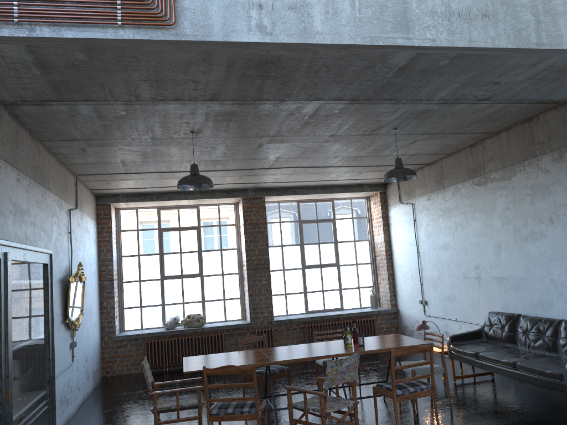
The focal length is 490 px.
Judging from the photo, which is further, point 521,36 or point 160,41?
point 521,36

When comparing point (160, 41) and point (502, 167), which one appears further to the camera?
point (502, 167)

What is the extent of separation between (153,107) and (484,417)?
212 inches

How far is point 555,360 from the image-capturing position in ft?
19.8

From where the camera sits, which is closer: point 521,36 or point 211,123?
point 521,36

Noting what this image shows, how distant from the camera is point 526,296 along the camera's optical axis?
7.44 metres

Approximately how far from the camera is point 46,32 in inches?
114

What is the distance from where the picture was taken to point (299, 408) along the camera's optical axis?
535 cm

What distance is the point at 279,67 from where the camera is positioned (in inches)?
141

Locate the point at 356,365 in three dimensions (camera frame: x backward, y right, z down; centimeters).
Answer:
(-536, 80, 167)

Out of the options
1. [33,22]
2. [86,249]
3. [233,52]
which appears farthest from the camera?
[86,249]

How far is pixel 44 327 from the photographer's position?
419 cm

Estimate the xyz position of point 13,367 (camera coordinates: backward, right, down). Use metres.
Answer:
(-3.38, -1.86, 1.07)

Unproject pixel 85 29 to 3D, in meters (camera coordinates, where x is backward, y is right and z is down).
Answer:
(-2.95, -1.19, -1.10)

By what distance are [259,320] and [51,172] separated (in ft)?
19.3

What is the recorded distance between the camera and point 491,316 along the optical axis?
7.76 m

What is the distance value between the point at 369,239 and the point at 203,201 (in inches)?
174

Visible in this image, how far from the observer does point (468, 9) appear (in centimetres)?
352

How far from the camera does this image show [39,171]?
20.9 ft

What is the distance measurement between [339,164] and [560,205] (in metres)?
3.95

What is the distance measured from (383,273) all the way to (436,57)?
9089 millimetres

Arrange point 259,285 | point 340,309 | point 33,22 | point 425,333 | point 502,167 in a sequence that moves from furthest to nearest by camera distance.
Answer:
point 340,309, point 259,285, point 502,167, point 425,333, point 33,22

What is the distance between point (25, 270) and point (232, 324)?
761 cm
